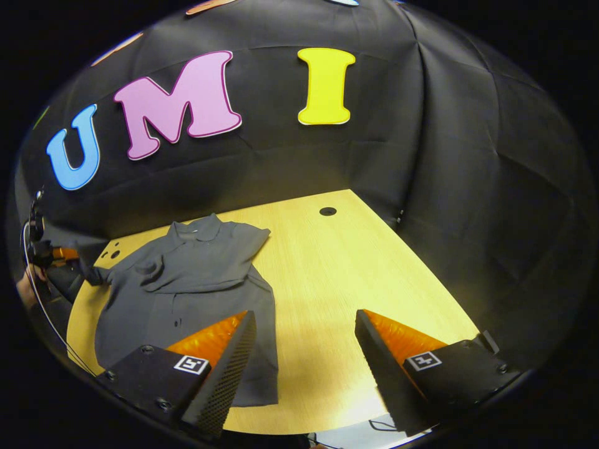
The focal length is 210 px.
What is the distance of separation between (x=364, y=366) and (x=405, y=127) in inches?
29.77

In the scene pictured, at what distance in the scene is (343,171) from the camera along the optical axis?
2.223ft

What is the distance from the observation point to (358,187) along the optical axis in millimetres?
741

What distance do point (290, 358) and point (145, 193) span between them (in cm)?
69.7

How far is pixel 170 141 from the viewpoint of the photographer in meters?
0.442

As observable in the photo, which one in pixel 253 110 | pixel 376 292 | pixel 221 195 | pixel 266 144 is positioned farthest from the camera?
pixel 221 195

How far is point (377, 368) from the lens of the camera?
79 millimetres

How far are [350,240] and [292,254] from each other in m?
0.157

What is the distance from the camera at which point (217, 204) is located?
676 millimetres

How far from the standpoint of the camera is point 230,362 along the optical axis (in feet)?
0.246

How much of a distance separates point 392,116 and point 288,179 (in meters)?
0.438

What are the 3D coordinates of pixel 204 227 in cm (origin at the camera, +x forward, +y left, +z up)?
(64.2, 33.1, -1.2)

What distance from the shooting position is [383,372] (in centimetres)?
7.0

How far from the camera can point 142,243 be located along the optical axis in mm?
608

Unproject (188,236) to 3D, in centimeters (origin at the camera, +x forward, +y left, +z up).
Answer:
(61.5, 38.5, -4.3)

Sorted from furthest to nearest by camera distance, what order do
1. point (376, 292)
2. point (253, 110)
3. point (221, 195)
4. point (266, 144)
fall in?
point (221, 195)
point (266, 144)
point (253, 110)
point (376, 292)

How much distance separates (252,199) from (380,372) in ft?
2.253

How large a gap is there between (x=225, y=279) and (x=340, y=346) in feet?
0.917

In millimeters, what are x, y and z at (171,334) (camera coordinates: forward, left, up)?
(295, 269, -260)

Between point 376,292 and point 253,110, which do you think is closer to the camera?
point 376,292

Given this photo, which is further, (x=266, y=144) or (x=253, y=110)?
(x=266, y=144)

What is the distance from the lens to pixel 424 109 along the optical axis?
0.479 meters

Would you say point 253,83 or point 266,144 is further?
point 266,144
